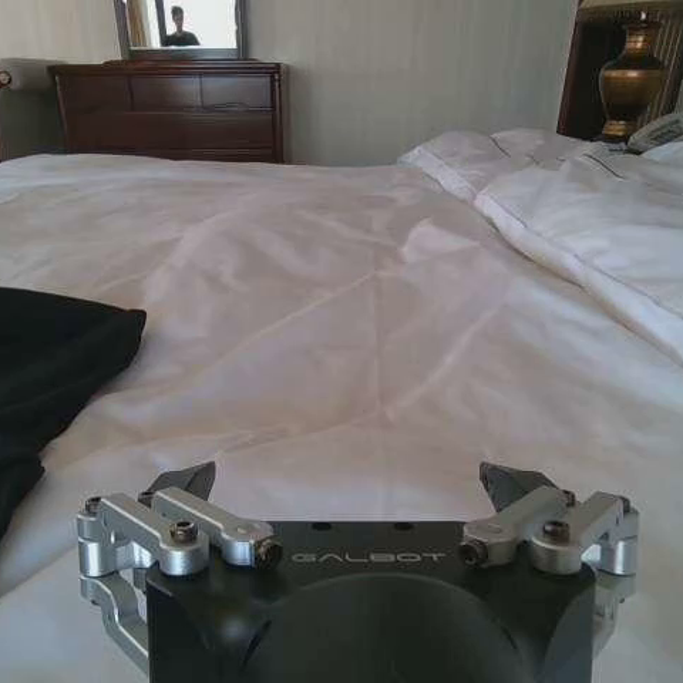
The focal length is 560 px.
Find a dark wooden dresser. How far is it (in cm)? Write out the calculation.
Pixel: (168, 110)
Opposite edges: (61, 112), (282, 112)
Apparent size = 282 - 61 = 221 px
Physical size ≈ 112.9 cm
Depth = focal length · physical size / apparent size = 560 · 112.9 / 221 = 286.1 cm
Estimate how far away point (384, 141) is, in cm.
327.4
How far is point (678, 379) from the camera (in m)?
0.41
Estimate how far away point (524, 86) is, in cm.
311.9
